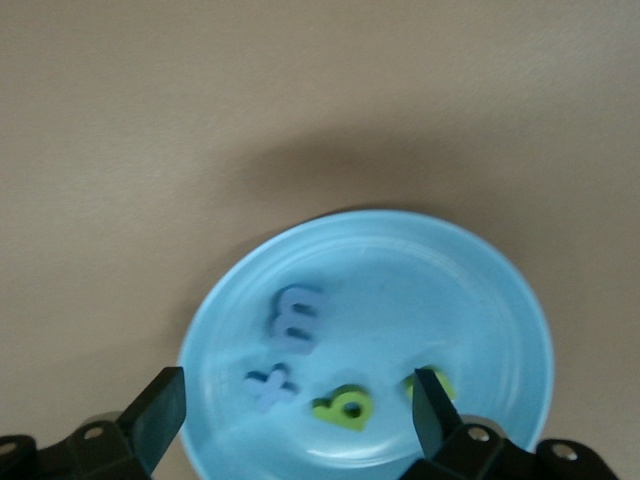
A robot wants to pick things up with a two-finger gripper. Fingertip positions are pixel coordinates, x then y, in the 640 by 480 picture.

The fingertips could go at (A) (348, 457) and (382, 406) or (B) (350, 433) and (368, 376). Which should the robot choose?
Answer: B

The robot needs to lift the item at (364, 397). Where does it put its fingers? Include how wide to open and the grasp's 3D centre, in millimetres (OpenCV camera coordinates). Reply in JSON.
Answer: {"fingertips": [[327, 433], [358, 368]], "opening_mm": 45, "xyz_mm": [11, 92, 225]}

